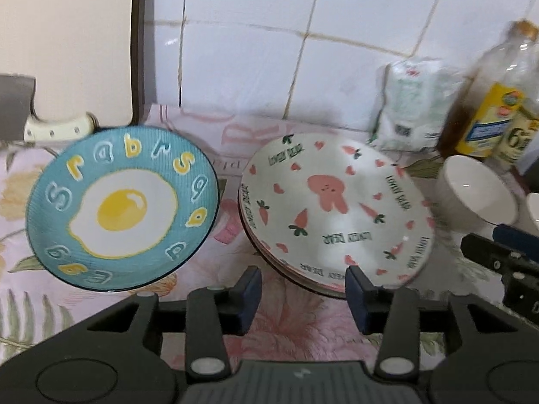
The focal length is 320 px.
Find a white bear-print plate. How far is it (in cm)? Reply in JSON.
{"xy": [323, 203], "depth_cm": 33.7}
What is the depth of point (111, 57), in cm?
29.9
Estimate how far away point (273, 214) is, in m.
0.311
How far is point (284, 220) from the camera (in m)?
0.310
